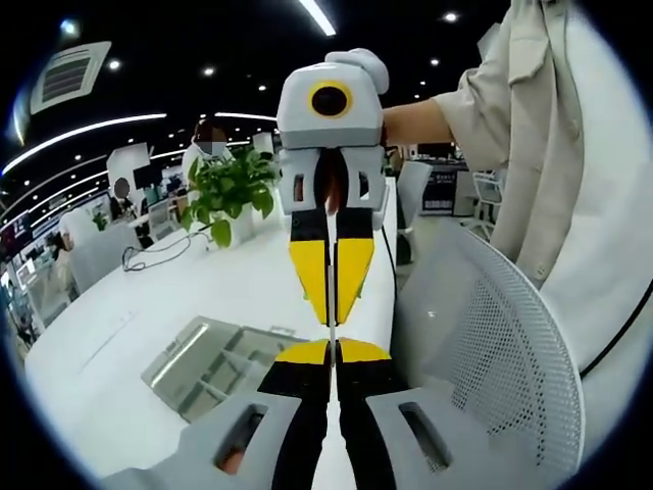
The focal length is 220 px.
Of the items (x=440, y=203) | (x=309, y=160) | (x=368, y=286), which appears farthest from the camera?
(x=440, y=203)

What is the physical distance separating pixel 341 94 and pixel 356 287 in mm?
116

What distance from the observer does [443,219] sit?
274mm

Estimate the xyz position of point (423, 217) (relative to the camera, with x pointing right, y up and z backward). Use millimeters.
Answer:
(1297, 366, -2824)

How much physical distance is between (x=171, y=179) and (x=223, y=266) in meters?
5.519

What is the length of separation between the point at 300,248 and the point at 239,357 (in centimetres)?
18.1

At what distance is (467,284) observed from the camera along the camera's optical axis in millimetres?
192

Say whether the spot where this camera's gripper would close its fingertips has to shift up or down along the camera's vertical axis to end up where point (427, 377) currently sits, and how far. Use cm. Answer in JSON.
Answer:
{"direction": "down", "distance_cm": 8.7}

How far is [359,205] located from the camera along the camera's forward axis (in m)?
0.130

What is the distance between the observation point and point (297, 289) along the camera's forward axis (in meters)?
0.412

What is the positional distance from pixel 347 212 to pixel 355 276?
0.039 m

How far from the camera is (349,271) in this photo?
112 millimetres

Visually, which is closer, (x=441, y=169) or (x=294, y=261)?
(x=294, y=261)

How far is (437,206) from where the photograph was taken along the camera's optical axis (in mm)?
2772

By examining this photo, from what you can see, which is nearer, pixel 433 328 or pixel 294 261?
pixel 294 261

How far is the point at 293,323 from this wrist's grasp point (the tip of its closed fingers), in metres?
0.230

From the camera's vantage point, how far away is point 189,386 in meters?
0.178

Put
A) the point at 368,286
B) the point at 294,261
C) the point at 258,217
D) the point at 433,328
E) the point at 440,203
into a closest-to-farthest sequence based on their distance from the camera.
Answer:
the point at 294,261, the point at 433,328, the point at 368,286, the point at 258,217, the point at 440,203

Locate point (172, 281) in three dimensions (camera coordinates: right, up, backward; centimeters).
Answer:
(-45.2, -10.6, -48.5)

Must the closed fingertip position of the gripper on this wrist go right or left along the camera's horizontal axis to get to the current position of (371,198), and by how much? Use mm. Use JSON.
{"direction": "right", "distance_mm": 22}

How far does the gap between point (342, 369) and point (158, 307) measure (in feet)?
1.700

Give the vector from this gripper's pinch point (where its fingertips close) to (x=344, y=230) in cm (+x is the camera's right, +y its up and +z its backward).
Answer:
(0.4, 6.6, -0.7)

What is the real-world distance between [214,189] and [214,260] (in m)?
0.219

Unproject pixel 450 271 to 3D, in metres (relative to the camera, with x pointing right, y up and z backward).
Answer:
(0.143, -0.033, -0.231)

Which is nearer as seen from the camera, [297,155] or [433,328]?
[297,155]

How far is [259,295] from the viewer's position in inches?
15.88

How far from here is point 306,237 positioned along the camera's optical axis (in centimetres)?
12.2
